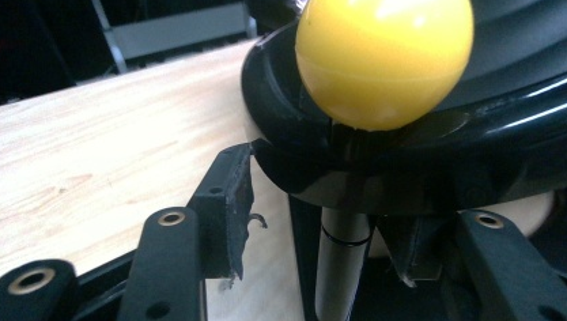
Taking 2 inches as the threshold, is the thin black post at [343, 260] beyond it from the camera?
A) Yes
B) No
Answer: A
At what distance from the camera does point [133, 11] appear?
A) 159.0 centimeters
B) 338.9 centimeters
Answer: A
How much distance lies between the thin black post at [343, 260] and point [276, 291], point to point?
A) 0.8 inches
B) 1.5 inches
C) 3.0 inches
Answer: C
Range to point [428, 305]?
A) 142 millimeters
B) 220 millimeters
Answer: A
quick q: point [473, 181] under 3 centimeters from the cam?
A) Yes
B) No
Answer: B
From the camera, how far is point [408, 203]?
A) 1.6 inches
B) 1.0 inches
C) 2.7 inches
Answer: C
